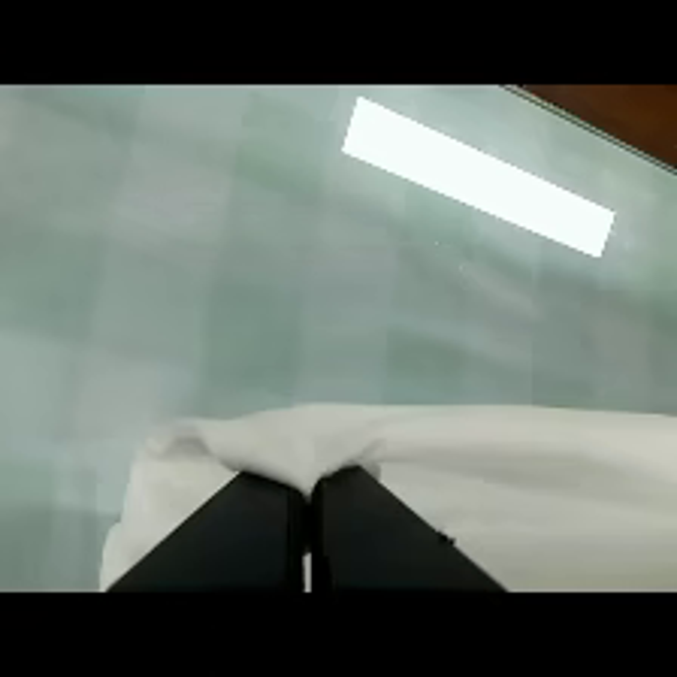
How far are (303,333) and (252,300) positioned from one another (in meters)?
0.02

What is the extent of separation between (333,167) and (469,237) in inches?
2.80

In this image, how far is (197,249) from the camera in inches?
10.44

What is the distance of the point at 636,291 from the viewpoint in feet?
1.21

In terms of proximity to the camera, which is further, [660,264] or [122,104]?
[660,264]

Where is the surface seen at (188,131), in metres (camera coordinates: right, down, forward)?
(-0.047, -0.082, 0.272)

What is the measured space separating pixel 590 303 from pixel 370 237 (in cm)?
12.5

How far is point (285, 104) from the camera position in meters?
0.29

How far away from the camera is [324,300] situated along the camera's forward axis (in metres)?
0.28

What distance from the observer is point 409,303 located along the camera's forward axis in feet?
1.00

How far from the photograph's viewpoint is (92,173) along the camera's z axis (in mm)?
252

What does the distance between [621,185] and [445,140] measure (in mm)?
113

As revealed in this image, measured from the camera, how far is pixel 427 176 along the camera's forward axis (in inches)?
12.63

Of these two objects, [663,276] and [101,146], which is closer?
[101,146]

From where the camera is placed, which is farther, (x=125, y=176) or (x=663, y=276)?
(x=663, y=276)

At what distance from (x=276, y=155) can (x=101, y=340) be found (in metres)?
0.10

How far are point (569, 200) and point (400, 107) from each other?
0.336 feet

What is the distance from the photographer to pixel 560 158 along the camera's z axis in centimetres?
36.2

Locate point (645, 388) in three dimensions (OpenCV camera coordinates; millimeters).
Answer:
(164, 19, 361)

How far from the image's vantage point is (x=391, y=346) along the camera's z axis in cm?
29.5

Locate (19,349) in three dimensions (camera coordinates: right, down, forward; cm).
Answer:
(-9.4, 0.0, 23.2)
